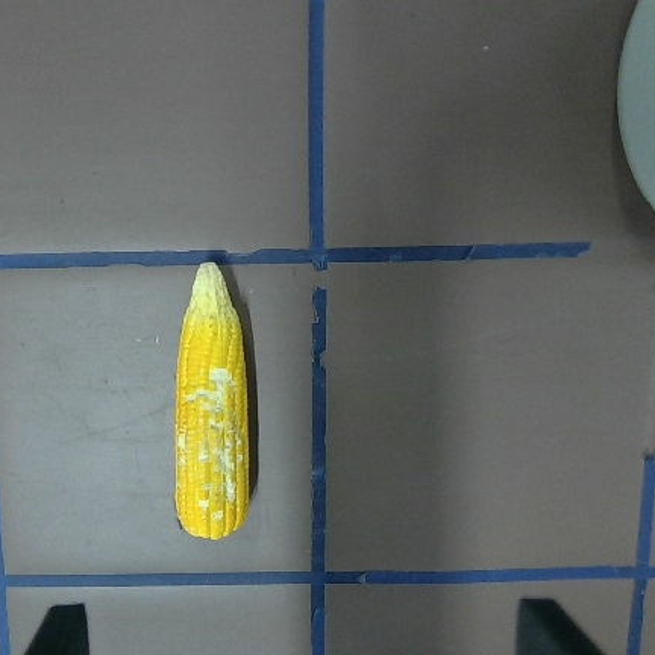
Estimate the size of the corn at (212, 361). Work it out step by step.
True span ≈ 18.7 cm
Edge pixels: (212, 263), (212, 539)
Span in pixels = 539 − 263 = 276 px
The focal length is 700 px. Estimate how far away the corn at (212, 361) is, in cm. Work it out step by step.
Distance = focal length × true span / span in pixels = 700 × 18.7 / 276 = 47.4 cm
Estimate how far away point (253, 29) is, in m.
0.453
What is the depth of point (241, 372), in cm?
46.7
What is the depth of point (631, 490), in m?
0.509
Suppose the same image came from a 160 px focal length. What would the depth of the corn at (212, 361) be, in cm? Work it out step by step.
Distance = focal length × true span / span in pixels = 160 × 18.7 / 276 = 10.8 cm
